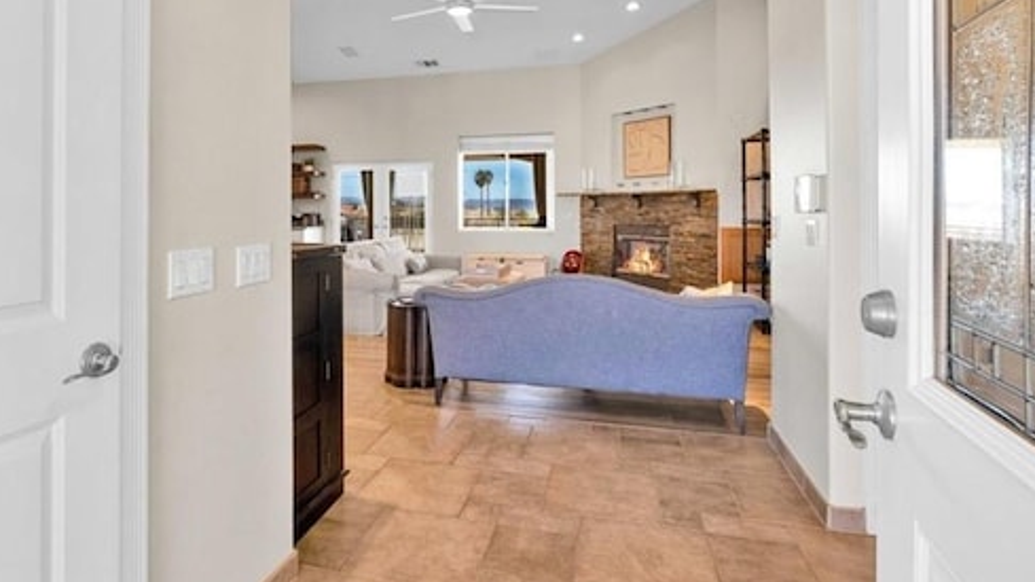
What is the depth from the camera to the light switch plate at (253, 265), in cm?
185.3
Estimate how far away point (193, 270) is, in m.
1.60
